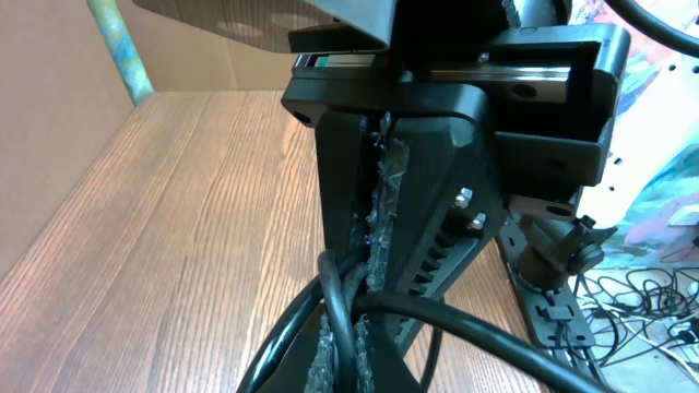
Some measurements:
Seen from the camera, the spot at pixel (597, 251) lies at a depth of 36.9 centimetres.
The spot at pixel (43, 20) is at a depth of 59.6 centimetres.
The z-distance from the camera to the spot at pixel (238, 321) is 47.4 centimetres.
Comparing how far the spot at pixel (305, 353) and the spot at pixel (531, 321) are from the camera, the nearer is the spot at pixel (305, 353).
